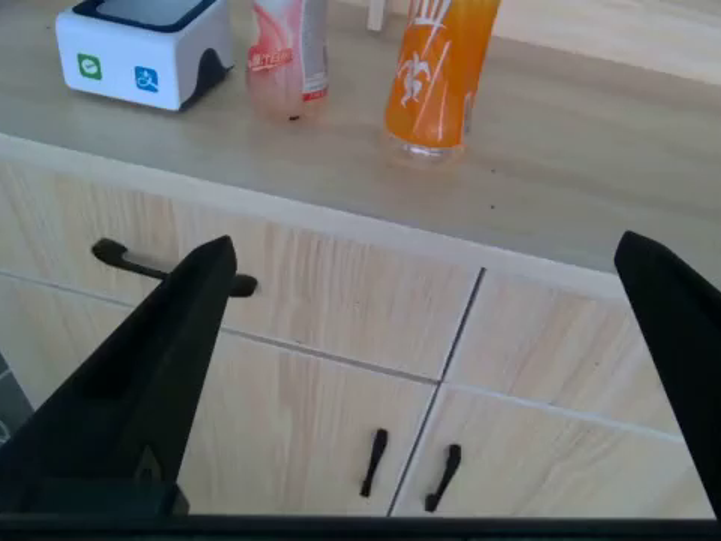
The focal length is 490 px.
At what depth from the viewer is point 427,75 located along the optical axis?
0.322 m

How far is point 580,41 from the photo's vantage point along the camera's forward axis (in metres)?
0.622

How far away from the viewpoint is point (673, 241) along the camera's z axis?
346 mm

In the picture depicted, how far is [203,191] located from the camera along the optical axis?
0.325 m

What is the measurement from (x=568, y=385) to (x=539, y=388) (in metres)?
0.022

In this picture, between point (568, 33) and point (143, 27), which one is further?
point (568, 33)

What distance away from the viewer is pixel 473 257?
310mm

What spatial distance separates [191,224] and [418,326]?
0.173 m

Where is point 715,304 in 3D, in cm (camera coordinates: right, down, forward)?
(6.8, 0.7, 8.9)

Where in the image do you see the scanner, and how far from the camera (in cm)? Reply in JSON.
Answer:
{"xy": [140, 53], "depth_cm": 35.3}

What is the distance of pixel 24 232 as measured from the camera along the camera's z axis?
15.16 inches

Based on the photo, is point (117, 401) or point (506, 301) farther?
point (506, 301)

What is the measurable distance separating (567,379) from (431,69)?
0.834ft

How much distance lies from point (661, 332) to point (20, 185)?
0.394 metres

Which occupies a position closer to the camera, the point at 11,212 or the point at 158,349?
the point at 158,349

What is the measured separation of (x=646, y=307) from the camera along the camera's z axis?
106 mm

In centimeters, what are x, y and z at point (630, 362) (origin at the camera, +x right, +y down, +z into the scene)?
(20.4, 7.0, 35.5)

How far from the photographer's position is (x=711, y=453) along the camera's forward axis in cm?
8.2
